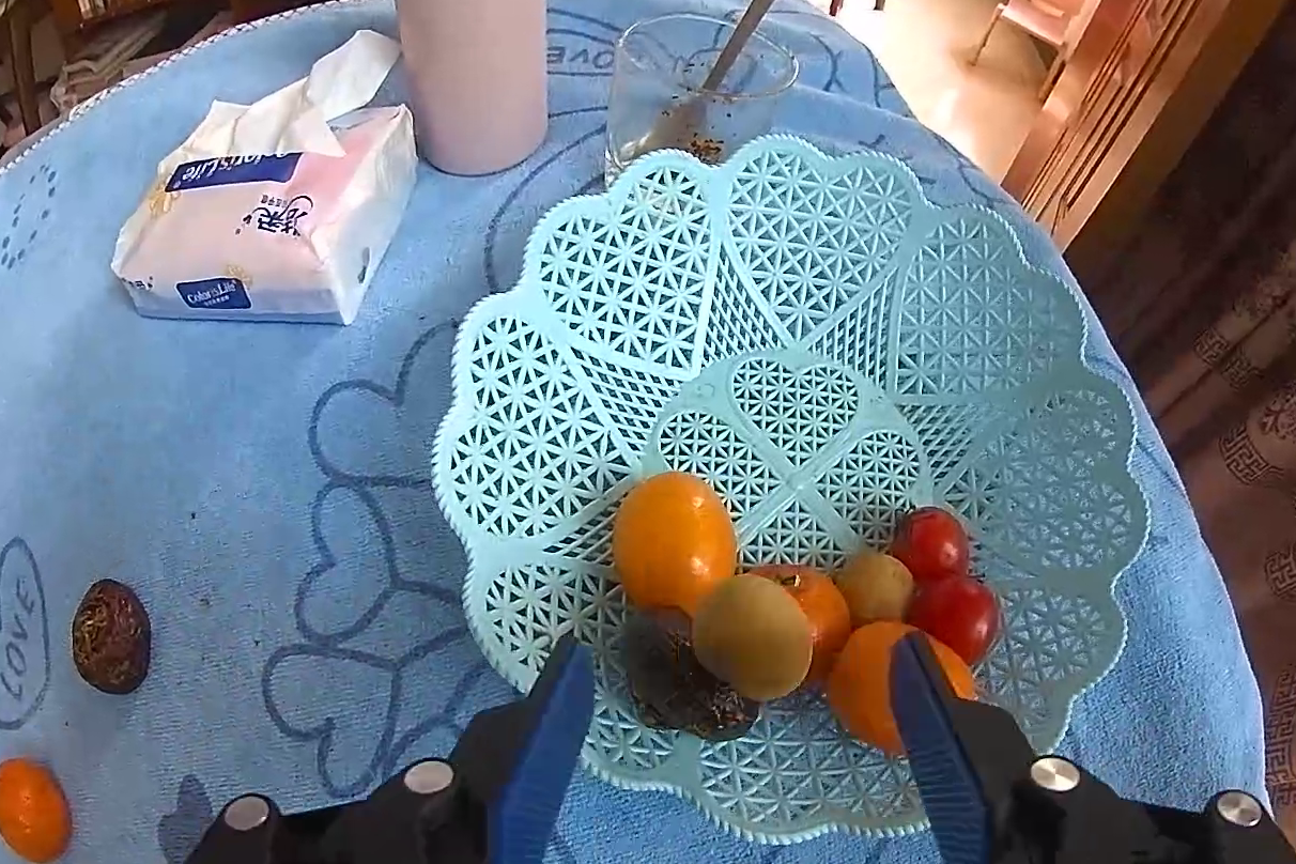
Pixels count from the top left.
Question: camera frame: the location of the yellow-green fruit @ [750, 625] relative to the dark wrinkled fruit @ [673, 692], as left/right, up/down, forward/back distances? In mm, please. Use signs: + is right and down and forward.
Answer: +18, -16, +3

Question: Based on the photo, is the yellow-green fruit @ [750, 625] too wide to grip with fingers that open to 46 millimetres?
Answer: No

Question: camera-relative depth of the teal lattice basket @ [780, 325] versus the yellow-green fruit @ [750, 625]: closer or farther?
Answer: farther

Question: Should the teal lattice basket @ [780, 325] go down or up in the frame in order to reach the dark wrinkled fruit @ [673, 692]?
Answer: down

